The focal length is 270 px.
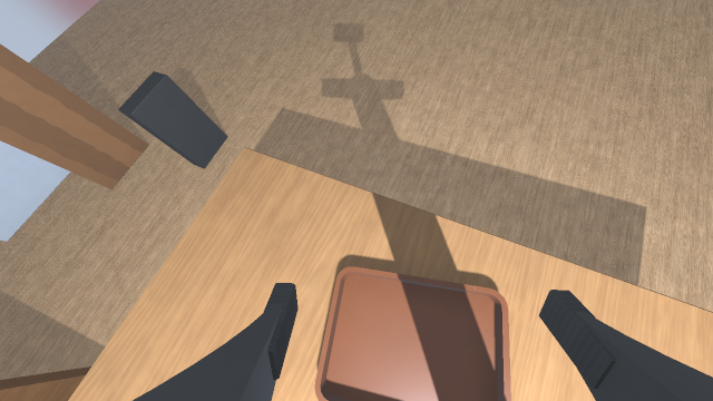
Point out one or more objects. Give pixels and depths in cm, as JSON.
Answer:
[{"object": "tray", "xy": [413, 340], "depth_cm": 38.8}]

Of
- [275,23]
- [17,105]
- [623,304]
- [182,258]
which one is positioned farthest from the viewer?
[275,23]

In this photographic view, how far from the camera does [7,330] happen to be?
154.5 cm

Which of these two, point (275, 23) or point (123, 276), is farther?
point (275, 23)

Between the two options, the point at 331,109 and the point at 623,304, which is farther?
the point at 331,109

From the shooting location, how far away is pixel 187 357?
0.438 m

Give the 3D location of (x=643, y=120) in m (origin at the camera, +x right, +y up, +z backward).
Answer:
(1.500, 0.416, -1.387)

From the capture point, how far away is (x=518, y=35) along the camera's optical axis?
5.832 ft

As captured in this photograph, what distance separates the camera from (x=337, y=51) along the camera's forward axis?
2.030 m

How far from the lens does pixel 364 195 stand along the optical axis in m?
0.501

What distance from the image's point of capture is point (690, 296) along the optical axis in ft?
3.478

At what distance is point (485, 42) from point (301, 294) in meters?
2.069

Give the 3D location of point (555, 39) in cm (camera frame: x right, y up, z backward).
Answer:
(128.0, 103.6, -170.8)

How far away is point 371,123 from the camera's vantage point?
5.557 feet

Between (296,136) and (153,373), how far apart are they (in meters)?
1.500

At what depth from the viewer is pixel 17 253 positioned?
1.770 metres

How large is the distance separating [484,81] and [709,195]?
116.8 cm

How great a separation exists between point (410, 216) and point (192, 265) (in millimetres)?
420
